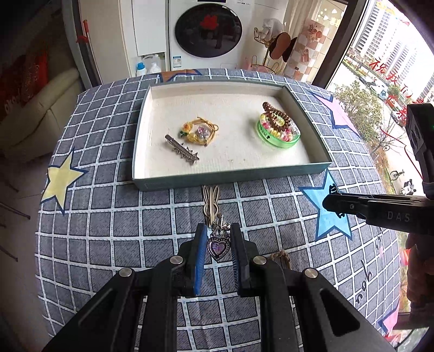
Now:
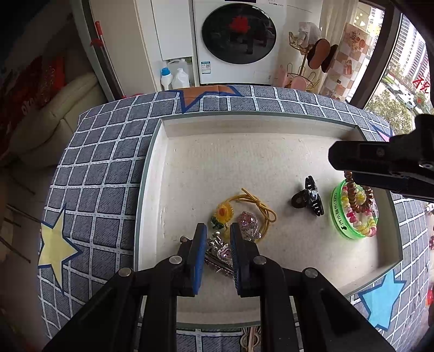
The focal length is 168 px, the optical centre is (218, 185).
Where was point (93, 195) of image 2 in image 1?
[99, 135]
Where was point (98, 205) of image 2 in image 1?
[103, 139]
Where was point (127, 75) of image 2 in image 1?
[107, 69]
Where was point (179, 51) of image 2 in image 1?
[154, 47]
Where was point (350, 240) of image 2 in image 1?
[279, 148]
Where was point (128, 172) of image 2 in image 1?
[126, 119]
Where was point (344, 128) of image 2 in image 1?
[274, 88]
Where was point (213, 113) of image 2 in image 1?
[182, 81]
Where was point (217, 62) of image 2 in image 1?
[187, 56]
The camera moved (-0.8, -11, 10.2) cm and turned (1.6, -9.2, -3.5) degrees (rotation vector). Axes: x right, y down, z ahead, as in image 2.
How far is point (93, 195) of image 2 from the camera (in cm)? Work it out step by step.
Same point in image 1: (99, 135)
Lens distortion: too large to triangulate
Depth ≈ 17.7 cm
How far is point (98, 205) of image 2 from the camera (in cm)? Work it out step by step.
Same point in image 1: (103, 139)
Lens distortion: too large to triangulate
Depth ≈ 16.9 cm
